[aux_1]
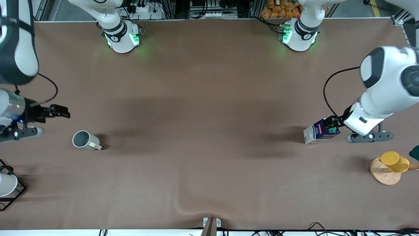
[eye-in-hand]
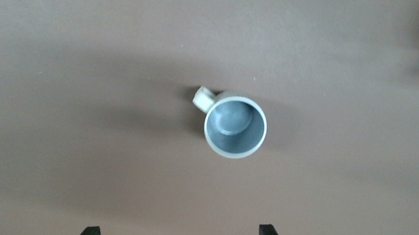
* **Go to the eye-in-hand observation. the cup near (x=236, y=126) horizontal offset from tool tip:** 7cm to the right
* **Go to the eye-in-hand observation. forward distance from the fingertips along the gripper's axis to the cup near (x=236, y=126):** 28cm
